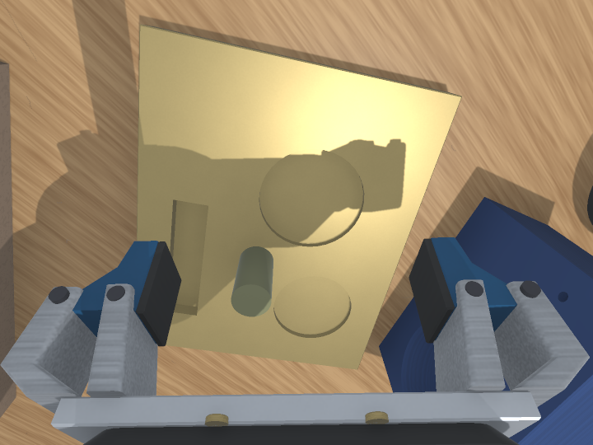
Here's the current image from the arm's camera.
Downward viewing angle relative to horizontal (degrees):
64 degrees
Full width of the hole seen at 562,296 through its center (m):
0.004 m
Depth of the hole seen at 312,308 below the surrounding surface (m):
0.003 m
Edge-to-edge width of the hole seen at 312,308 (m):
0.045 m
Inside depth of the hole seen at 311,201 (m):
0.003 m
